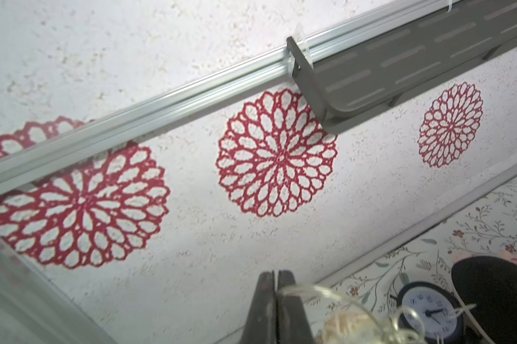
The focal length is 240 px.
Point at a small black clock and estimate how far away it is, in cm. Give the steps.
Pixel: (434, 304)
Edge pixels: (424, 325), (456, 300)
Size in pixels = sqrt((456 - 424)^2 + (325 - 300)^2) = 41 px
Physical size: about 6.2 cm
Depth = focal length * physical size / size in pixels = 240 * 6.2 / 41 = 36.3 cm
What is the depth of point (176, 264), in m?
0.42
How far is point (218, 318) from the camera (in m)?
0.49
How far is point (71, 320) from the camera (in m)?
0.35
